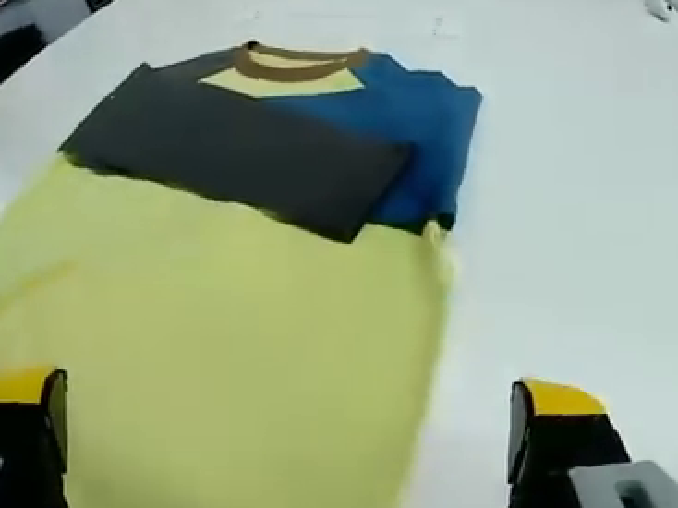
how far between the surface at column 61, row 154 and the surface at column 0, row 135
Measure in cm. around 19.0 centimeters
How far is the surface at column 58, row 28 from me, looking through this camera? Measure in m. around 1.533 meters
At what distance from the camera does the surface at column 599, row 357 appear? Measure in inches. around 6.6 inches
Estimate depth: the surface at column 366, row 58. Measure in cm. around 32.9 centimeters
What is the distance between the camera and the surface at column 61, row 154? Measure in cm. around 28.7 centimeters
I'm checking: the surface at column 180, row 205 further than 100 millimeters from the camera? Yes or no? yes
